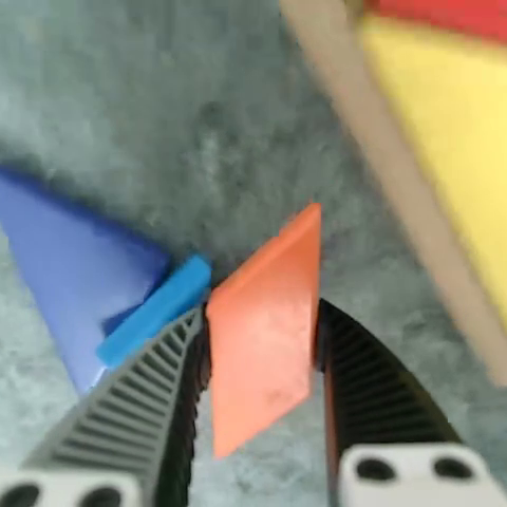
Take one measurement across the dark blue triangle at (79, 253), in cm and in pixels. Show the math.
Real span ≈ 2.9 cm
Opposite edges: (24, 280), (131, 228)
Span in pixels = √((131 - 24)² + (280 - 228)²) = 119 px
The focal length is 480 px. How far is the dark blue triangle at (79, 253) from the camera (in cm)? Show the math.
Depth = focal length · real span / span in pixels = 480 · 2.9 / 119 = 11.7 cm
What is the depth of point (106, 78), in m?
0.108
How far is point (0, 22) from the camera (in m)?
0.102
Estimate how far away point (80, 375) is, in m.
0.129
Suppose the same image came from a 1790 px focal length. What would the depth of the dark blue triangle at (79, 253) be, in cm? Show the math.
Depth = focal length · real span / span in pixels = 1790 · 2.9 / 119 = 43.6 cm
